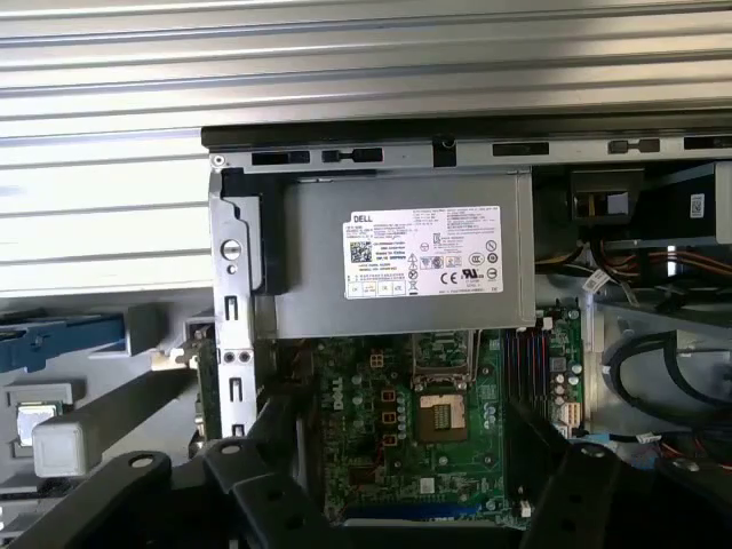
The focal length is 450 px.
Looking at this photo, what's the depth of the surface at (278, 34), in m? 0.367 meters
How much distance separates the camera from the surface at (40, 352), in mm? 254 millimeters
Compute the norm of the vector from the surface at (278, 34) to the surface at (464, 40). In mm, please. 153 millimeters
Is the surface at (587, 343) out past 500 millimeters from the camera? No
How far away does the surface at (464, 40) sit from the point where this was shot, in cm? 36.8 centimeters
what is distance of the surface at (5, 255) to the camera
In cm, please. 37.5 centimeters
